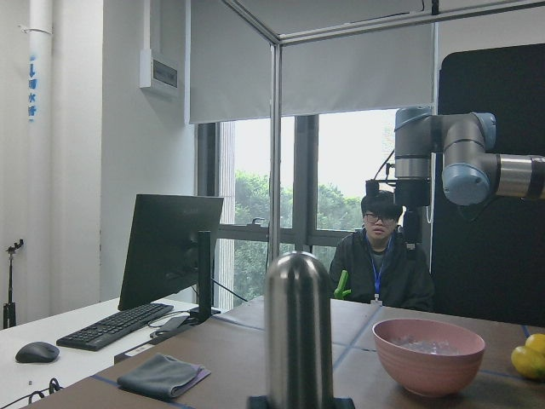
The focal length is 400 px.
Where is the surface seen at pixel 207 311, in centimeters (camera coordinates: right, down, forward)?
(-21.3, 34.0, 128.9)

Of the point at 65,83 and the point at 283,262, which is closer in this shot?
the point at 283,262

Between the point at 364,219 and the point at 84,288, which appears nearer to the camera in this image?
the point at 364,219

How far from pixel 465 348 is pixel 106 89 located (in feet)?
7.121

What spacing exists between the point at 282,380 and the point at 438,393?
65.9cm

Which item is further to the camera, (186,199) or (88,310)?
(88,310)

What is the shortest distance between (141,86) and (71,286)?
4.165 ft

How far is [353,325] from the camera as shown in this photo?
3.571ft

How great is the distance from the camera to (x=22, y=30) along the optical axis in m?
2.206

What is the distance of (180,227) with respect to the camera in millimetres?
1237

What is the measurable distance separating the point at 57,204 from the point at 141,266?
1.498 m

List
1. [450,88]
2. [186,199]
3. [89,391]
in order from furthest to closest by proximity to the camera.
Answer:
[450,88] → [186,199] → [89,391]

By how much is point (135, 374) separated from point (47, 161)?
193.2 centimetres

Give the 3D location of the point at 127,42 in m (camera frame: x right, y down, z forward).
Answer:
(-0.867, -0.980, 2.356)

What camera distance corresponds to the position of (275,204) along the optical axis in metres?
1.430

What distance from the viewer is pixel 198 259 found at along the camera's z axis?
1302 mm

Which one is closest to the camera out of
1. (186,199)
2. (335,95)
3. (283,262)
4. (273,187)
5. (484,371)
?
(283,262)

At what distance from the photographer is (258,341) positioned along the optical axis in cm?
95.7

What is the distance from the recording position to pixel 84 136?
2.213m

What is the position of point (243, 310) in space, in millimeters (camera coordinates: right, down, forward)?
(-91, 316, 1207)

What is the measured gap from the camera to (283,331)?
131mm

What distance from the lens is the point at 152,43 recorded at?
2.510 meters

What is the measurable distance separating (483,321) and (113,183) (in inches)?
76.47
